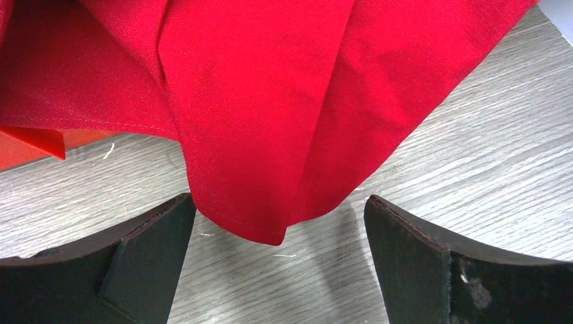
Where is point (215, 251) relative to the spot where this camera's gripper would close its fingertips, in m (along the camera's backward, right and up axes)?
(-0.020, -0.036, -0.032)

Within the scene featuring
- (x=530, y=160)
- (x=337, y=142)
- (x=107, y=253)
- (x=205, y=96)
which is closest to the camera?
(x=107, y=253)

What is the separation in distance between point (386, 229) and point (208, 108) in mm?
83

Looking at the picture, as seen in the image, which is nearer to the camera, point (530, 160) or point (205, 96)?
point (205, 96)

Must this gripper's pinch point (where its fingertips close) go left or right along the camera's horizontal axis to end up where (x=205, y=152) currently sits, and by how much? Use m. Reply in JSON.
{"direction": "left", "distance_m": 0.026}

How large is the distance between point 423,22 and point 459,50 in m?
0.018

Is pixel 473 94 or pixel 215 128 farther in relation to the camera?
pixel 473 94

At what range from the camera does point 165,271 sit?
11.3cm

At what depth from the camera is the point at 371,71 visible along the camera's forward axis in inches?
4.40

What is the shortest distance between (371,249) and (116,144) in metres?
0.173

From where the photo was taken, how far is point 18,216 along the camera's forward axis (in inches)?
7.13

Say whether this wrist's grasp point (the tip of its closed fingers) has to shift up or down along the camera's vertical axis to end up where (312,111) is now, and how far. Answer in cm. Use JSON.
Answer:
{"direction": "up", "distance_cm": 3.8}

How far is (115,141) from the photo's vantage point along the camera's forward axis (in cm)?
19.6

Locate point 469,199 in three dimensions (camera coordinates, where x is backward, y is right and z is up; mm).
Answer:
(-173, 112, -20)

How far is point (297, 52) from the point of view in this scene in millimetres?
100

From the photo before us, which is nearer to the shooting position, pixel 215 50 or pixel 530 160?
pixel 215 50

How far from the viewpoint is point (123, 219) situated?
0.178 metres

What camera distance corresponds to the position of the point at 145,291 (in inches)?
3.84

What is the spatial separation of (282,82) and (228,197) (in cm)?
4.9

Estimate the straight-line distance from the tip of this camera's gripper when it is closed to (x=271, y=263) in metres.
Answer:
0.041

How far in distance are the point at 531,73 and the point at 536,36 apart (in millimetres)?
35

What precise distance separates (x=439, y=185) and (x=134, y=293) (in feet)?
0.553

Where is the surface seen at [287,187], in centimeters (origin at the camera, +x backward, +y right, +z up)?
(-11.7, 0.2, -0.9)

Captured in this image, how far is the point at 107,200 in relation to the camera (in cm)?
18.2

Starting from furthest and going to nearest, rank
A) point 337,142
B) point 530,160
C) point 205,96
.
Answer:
point 530,160
point 337,142
point 205,96

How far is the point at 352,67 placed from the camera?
110 mm

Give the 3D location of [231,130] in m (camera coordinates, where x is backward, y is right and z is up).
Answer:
(-0.105, -0.019, 0.013)
